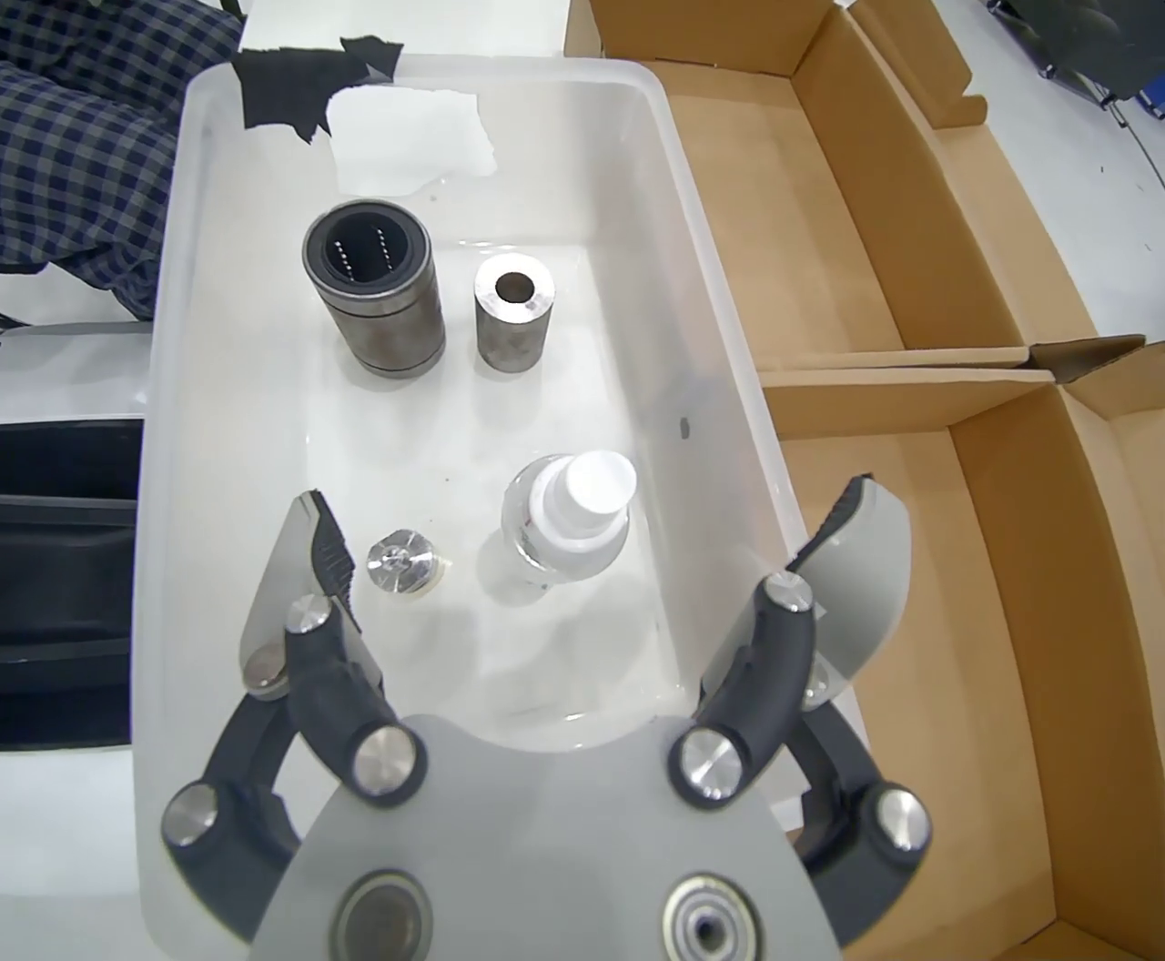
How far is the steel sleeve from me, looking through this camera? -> Its depth is about 20.0 cm.
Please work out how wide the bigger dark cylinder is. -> About 4.9 cm, judging by the image.
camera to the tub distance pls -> That's 16.1 cm.
